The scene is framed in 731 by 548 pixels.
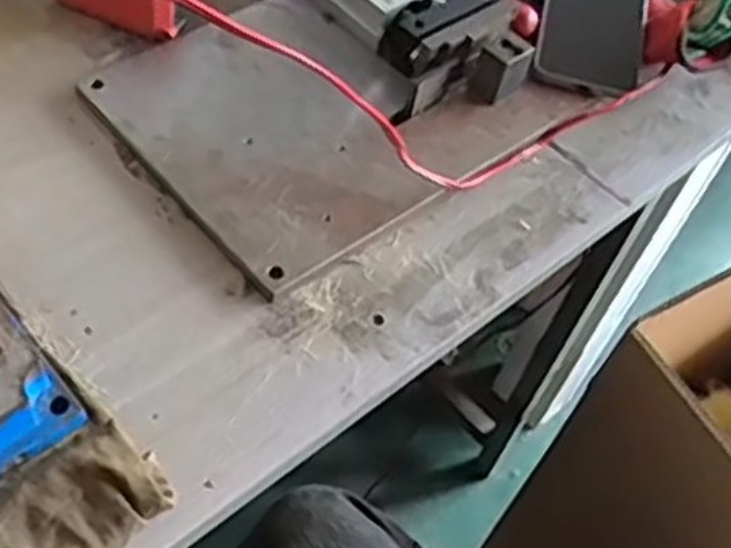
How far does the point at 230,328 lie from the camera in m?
0.546

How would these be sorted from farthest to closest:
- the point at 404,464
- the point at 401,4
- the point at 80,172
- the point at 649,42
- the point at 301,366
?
the point at 404,464 > the point at 649,42 > the point at 401,4 > the point at 80,172 > the point at 301,366

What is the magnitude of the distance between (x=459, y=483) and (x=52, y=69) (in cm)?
82.9

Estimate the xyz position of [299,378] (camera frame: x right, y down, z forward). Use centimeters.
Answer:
(-3.8, 5.9, 53.1)

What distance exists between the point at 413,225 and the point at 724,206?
1125 mm

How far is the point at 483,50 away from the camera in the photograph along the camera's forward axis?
65.6 centimetres

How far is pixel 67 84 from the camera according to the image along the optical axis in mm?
641

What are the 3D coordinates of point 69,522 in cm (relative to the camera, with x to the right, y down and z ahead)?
(-14.5, 12.2, 44.9)

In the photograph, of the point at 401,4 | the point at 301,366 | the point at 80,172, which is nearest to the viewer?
the point at 301,366

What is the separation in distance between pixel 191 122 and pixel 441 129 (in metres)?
0.176

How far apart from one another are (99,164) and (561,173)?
0.318 m

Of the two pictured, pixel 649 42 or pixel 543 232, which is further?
pixel 649 42

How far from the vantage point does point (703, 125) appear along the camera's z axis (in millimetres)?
725

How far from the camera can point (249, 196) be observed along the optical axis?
1.940ft

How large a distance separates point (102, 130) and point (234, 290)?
158mm

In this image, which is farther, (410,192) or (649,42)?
(649,42)

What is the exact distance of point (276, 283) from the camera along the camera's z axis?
553 millimetres

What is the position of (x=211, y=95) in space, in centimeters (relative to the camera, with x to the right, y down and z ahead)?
(-10.8, -12.6, 64.2)

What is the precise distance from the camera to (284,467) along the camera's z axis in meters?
0.500

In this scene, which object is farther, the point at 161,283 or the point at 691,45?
the point at 691,45

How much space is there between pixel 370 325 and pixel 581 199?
187mm

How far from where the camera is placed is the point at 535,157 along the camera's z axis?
26.29 inches

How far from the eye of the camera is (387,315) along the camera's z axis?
56.7 centimetres
